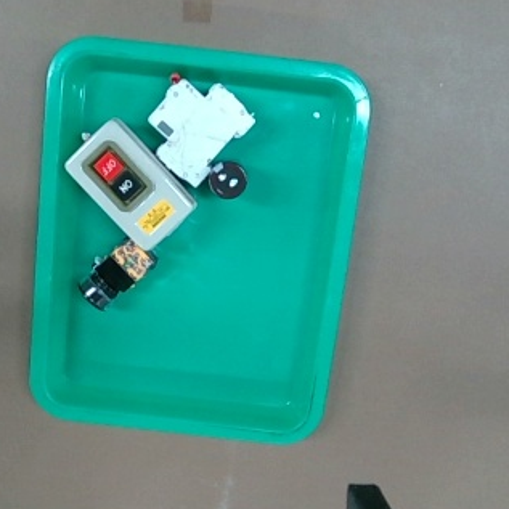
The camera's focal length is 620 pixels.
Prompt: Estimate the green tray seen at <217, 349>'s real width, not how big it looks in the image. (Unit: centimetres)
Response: 26.2 centimetres or so.

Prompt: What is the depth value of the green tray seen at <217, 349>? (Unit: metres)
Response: About 0.572 metres from the camera.

